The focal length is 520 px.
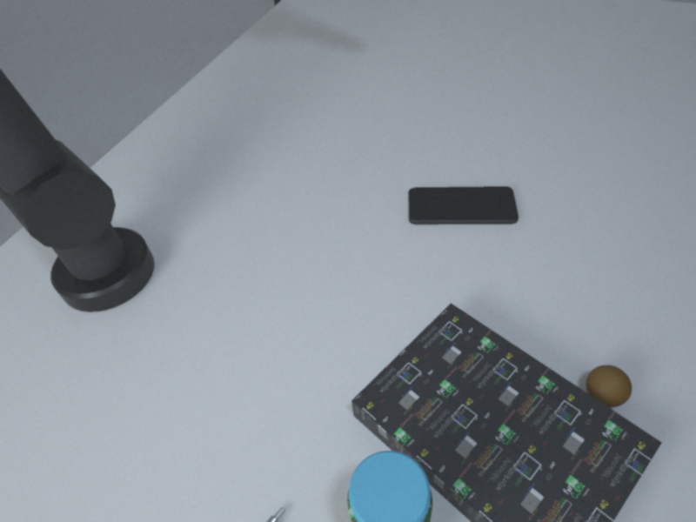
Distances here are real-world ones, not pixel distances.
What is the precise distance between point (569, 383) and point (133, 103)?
6.841 feet

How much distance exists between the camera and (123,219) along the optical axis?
739 mm

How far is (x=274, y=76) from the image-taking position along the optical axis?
969mm

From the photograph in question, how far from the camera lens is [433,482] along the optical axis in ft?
1.505

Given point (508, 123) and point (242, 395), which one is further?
point (508, 123)

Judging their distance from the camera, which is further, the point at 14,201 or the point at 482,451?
the point at 14,201

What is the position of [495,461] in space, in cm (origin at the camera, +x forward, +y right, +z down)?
(44.7, 12.7, 17.2)

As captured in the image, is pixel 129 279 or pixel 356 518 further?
pixel 129 279

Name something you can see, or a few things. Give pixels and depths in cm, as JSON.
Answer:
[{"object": "ball", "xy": [609, 385], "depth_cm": 48.1}, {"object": "book", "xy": [503, 428], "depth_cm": 46.5}, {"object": "phone", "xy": [462, 205], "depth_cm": 69.4}]

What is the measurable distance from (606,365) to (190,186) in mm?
595

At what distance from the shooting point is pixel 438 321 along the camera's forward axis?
54.5 centimetres

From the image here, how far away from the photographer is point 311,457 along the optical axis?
49.6 centimetres

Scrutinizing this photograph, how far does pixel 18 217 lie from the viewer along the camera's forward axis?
1.722 ft

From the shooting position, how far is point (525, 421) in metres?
0.468

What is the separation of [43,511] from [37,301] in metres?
0.270

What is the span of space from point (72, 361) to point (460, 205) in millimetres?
509

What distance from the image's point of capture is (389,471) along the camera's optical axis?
362mm

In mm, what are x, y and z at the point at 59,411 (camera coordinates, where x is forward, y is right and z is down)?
(548, -303, 159)
